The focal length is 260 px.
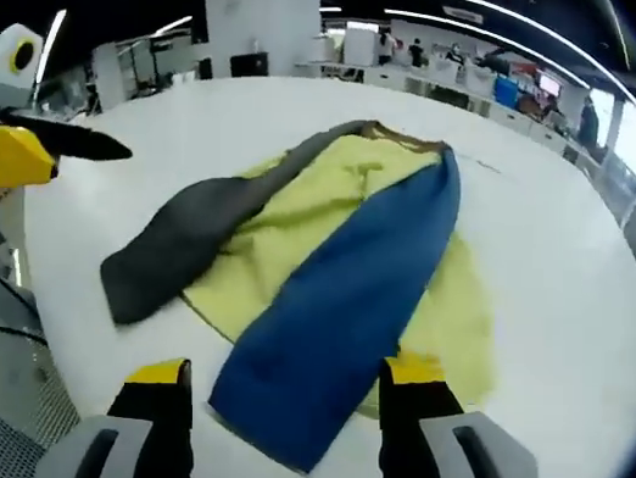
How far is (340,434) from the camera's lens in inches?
4.22

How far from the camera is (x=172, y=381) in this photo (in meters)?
0.073

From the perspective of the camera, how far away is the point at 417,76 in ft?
5.917

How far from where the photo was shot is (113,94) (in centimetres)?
469.1

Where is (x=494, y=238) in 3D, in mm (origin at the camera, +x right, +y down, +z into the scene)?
(192, -3, 232)

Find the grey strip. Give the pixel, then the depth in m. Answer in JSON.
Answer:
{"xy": [185, 238], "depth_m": 0.179}

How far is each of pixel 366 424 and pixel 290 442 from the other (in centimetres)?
4.1

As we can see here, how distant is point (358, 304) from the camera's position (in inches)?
5.82

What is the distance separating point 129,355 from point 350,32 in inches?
104.13

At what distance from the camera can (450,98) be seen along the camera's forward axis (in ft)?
8.230

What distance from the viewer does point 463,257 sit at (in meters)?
0.201

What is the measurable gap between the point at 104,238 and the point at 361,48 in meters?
2.522

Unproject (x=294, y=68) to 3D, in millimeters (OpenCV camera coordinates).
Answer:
(-214, -2005, 2559)

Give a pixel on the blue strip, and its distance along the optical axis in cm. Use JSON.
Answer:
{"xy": [346, 310], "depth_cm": 14.6}

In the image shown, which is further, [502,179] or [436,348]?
[502,179]

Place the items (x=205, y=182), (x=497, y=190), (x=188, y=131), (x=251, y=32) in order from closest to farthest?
(x=205, y=182), (x=497, y=190), (x=188, y=131), (x=251, y=32)

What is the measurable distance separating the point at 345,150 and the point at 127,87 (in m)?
8.297

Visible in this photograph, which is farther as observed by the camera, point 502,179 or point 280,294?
point 502,179

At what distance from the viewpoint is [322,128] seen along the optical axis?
43.9 cm
